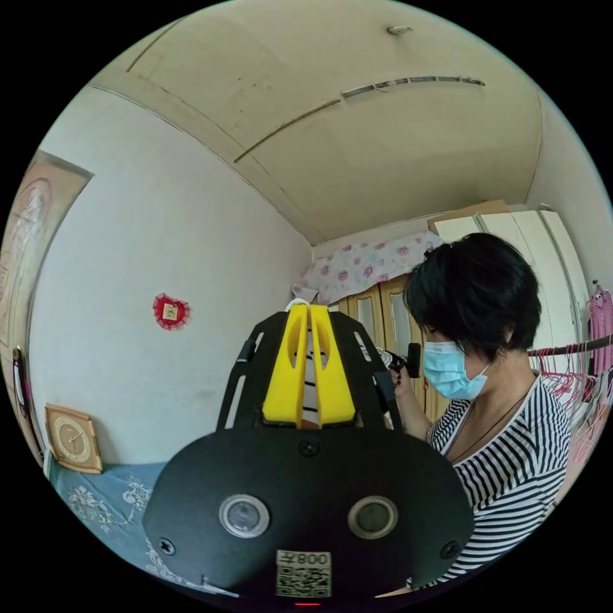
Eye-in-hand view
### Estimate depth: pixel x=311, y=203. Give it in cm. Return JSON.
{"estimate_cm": 230}

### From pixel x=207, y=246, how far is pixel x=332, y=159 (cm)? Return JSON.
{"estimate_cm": 167}

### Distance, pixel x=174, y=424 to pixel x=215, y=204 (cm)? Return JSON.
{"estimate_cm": 230}

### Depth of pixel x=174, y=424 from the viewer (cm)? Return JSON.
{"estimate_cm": 116}

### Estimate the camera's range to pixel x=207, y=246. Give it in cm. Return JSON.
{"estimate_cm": 161}

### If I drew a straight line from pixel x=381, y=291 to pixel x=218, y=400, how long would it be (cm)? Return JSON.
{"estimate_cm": 237}

